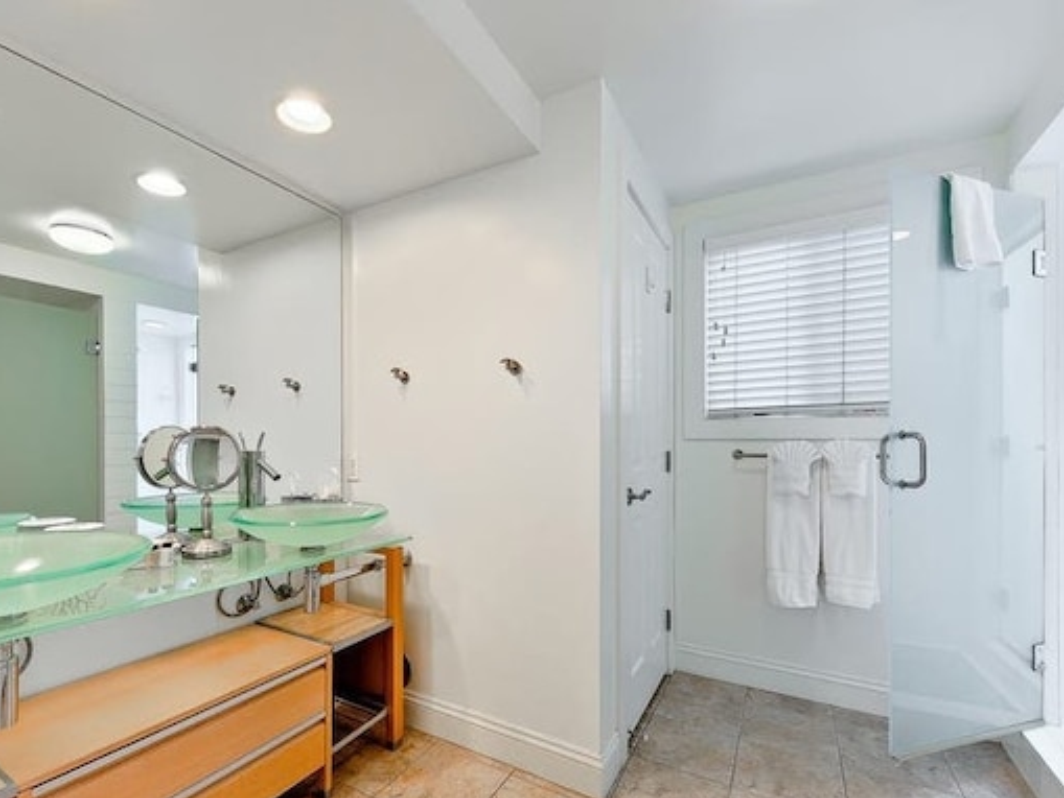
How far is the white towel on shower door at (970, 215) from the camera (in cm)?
170.0
